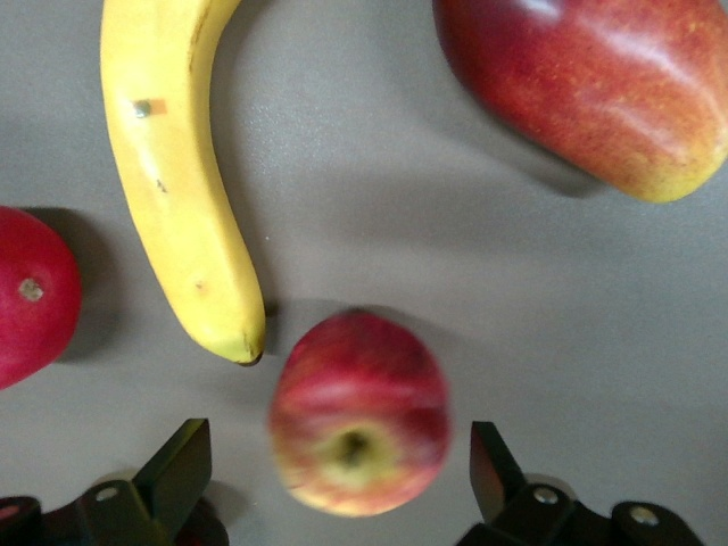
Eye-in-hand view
> Would a rightward motion of the gripper carry it away from the red apple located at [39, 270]? Answer in JSON.
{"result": true}
> Keeping the red apple where it is, which way must the banana be moved to reach it, right or left? Answer in JSON.
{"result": "left"}
> Picture-wise, does getting the banana to the red apple require moving it down or up? Answer in JSON.
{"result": "down"}
